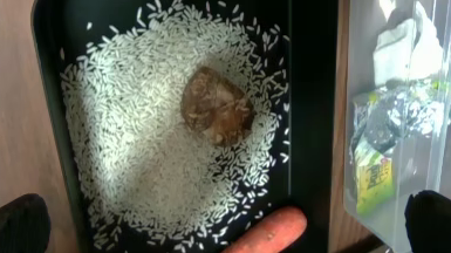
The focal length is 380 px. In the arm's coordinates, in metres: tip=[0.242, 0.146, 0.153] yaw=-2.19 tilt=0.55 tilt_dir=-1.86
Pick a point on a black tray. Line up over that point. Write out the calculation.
Black tray: pixel (57, 19)
Where the gripper would land: (93, 69)
Error right in the image ~ -0.016 m
Error up in the image ~ 0.031 m
Image right, in the arm's axes = (cos(yaw), sin(yaw)) = (cos(-2.19), sin(-2.19)) = (-0.580, -0.814)
Image up, in the arm's axes = (-sin(yaw), cos(yaw)) = (0.814, -0.580)
Move = error right * image right + error up * image up = -0.016 * (-0.580, -0.814) + 0.031 * (0.814, -0.580) = (0.035, -0.005) m
New position = tip + move = (0.242, 0.146) + (0.035, -0.005) = (0.277, 0.141) m
Length of the move = sqrt(0.035**2 + (-0.005)**2) = 0.035 m
Lined up before the move (within 0.02 m)? 0.035 >= 0.02, so no
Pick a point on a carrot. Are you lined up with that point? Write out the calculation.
Carrot: pixel (244, 247)
Where the gripper would land: (93, 69)
Error right in the image ~ 0.100 m
Error up in the image ~ -0.158 m
Image right, in the arm's axes = (cos(yaw), sin(yaw)) = (cos(-2.19), sin(-2.19)) = (-0.580, -0.814)
Image up, in the arm's axes = (-sin(yaw), cos(yaw)) = (0.814, -0.580)
Move = error right * image right + error up * image up = 0.100 * (-0.580, -0.814) + (-0.158) * (0.814, -0.580) = (-0.187, 0.010) m
New position = tip + move = (0.242, 0.146) + (-0.187, 0.010) = (0.055, 0.156) m
Length of the move = sqrt((-0.187)**2 + 0.010**2) = 0.187 m
Lined up (within 0.02 m)? 0.187 >= 0.02, so no
